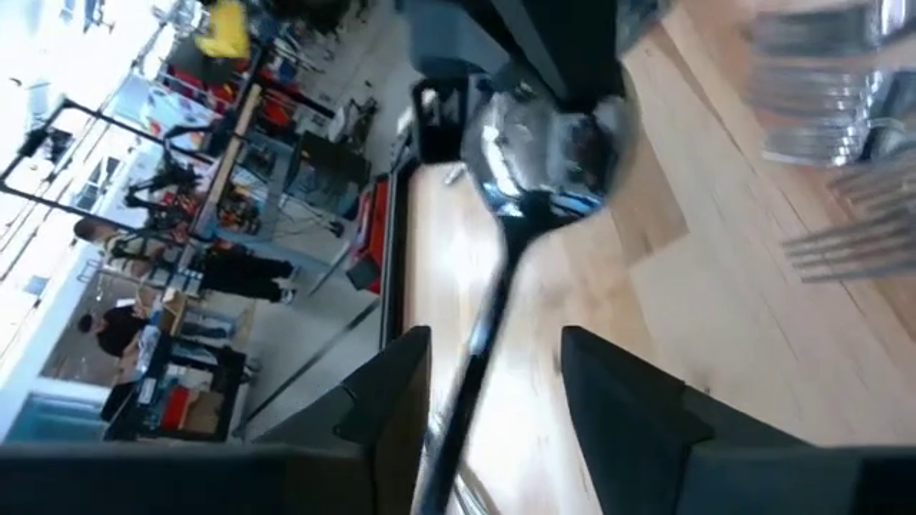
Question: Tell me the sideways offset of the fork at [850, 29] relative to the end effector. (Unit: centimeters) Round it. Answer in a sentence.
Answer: Relative to the jaws, the side-to-side position of the fork at [850, 29] is 19 centimeters right.

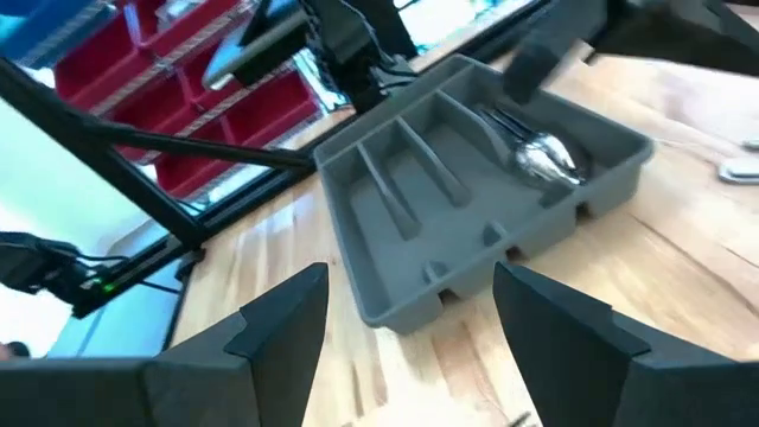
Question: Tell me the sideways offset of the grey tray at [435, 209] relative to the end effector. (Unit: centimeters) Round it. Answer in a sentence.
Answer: Relative to the jaws, the side-to-side position of the grey tray at [435, 209] is 5 centimeters right.

